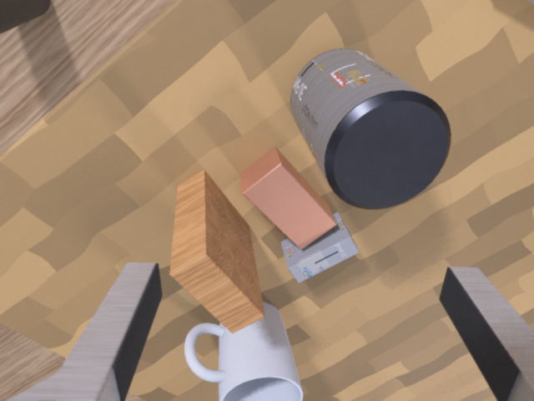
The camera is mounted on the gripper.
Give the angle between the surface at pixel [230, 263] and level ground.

90°

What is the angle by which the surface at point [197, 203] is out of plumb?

0°

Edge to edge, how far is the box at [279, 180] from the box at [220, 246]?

21 millimetres

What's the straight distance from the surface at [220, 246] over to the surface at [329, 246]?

115 millimetres

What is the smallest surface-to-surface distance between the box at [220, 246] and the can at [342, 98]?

84 millimetres

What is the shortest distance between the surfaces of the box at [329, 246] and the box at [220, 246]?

37 millimetres

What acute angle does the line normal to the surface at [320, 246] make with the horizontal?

1°

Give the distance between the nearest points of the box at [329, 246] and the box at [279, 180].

6 millimetres

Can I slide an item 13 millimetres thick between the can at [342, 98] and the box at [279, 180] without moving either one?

Yes

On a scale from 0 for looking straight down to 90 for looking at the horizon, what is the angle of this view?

33°

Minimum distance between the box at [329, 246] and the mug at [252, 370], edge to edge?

64 millimetres

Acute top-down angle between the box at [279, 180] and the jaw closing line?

50°

